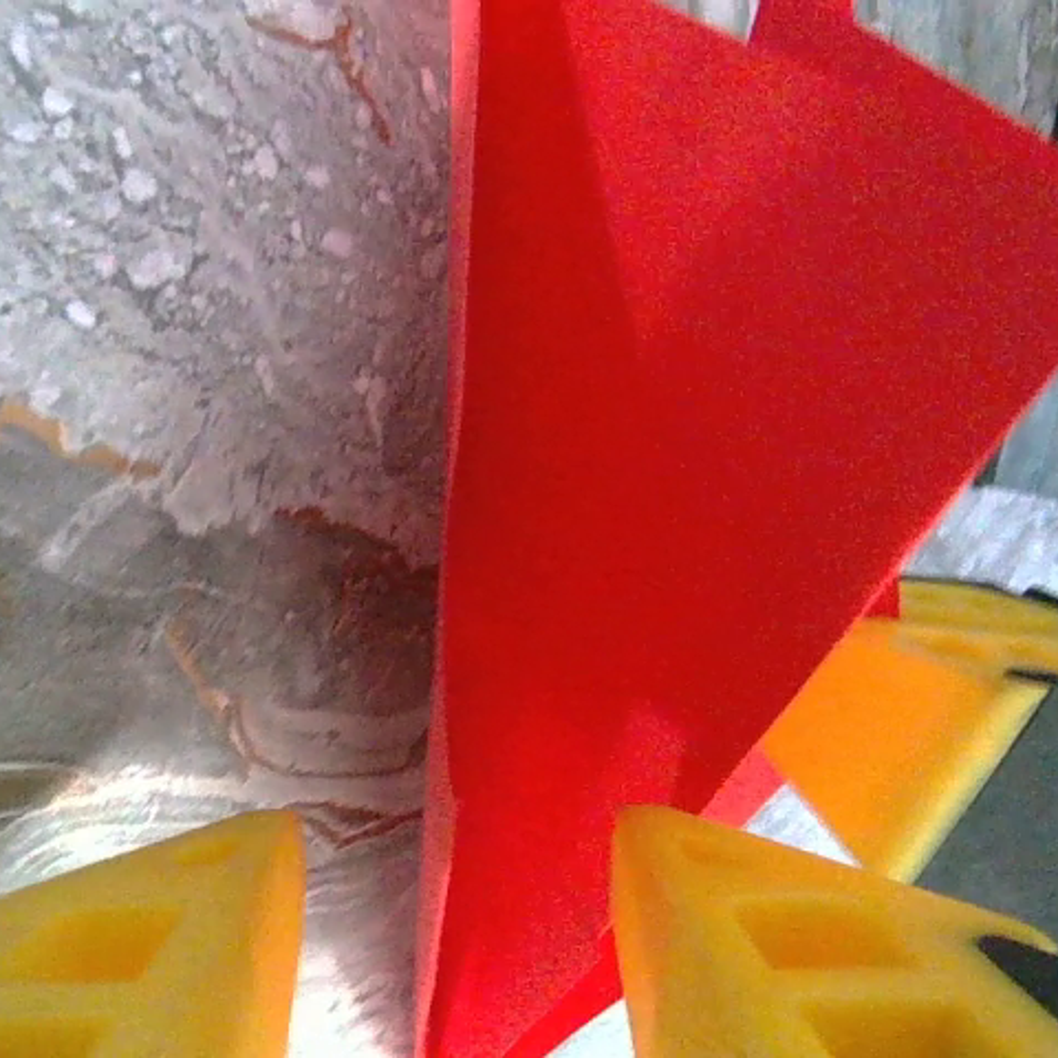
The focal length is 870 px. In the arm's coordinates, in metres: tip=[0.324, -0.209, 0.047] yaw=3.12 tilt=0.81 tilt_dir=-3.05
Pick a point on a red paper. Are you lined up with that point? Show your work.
Red paper: at (770, 281)
Spot straight below the gripper: (273, 735)
Gap right in the picture ≈ 0.055 m
Gap up in the picture ≈ 0.056 m
Picture right, in the arm's axes = (cos(yaw), sin(yaw)) = (cos(3.12), sin(3.12)) = (-1.000, 0.022)
Picture up, in the arm's axes = (-sin(yaw), cos(yaw)) = (-0.022, -1.000)
Move = gap right × picture right + gap up × picture up = 0.055 × (-1.000, 0.022) + 0.056 × (-0.022, -1.000) = (-0.056, -0.055) m
New position = tip + move = (0.324, -0.209) + (-0.056, -0.055) = (0.268, -0.264) m
Length of the move = √((-0.056)² + (-0.055)²) = 0.078 m
Lined up (within 0.02 m)? 0.078 ≥ 0.02, so no
